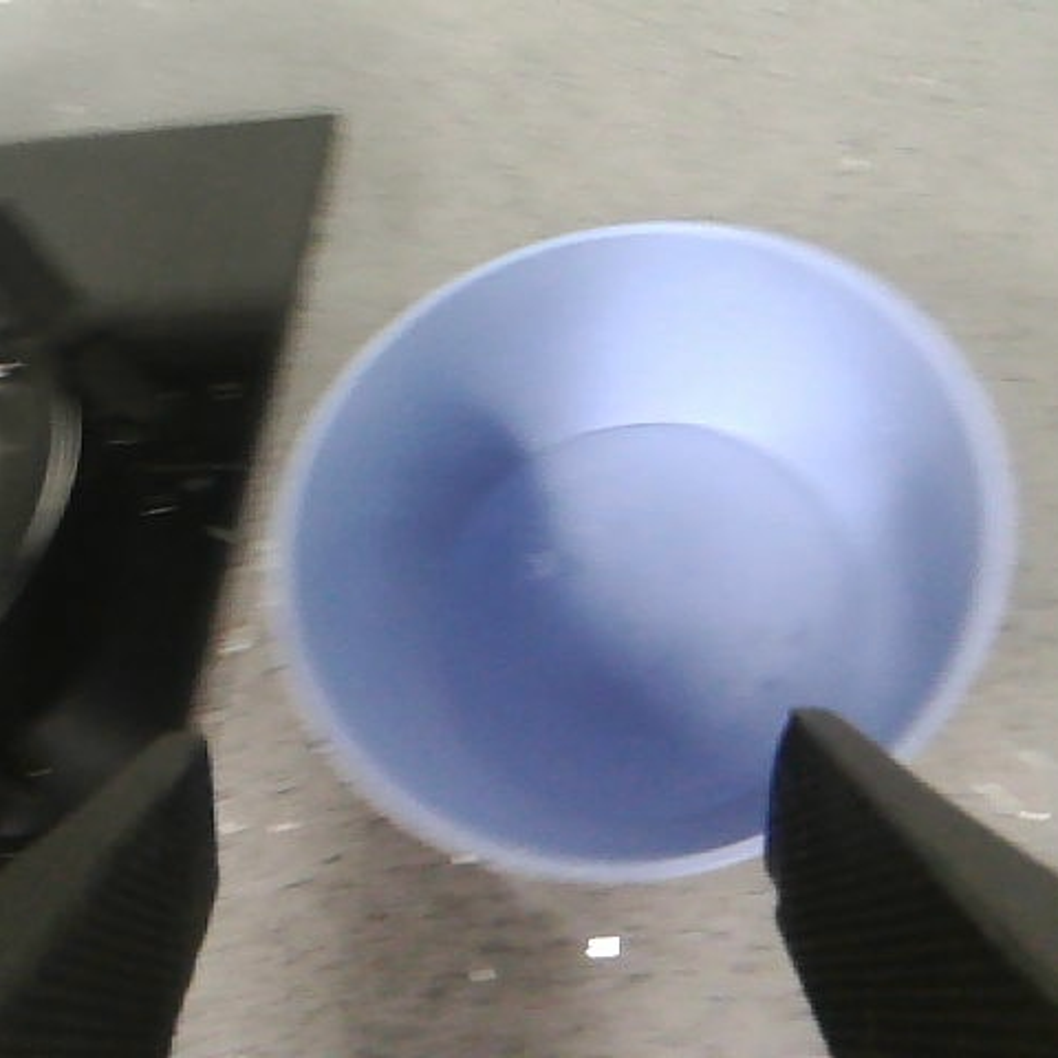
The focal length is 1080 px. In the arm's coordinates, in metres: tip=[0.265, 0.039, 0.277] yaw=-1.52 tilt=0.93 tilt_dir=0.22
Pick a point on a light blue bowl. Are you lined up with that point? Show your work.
Light blue bowl: pixel (662, 486)
Going straight down, the gripper lands at: (660, 986)
Offset right in the image: about 0.016 m
Offset up in the image: about 0.119 m
Image right, in the arm's axes = (cos(yaw), sin(yaw)) = (cos(-1.52), sin(-1.52)) = (0.051, -0.999)
Image up, in the arm's axes = (-sin(yaw), cos(yaw)) = (0.999, 0.051)
Move = offset right * image right + offset up * image up = 0.016 * (0.051, -0.999) + 0.119 * (0.999, 0.051) = (0.120, -0.010) m
Target = tip + move = (0.265, 0.039) + (0.120, -0.010) = (0.385, 0.029) m
Length of the move = sqrt(0.120^2 + (-0.010)^2) = 0.120 m
Lined up (within 0.02 m)? 0.120 >= 0.02, so no
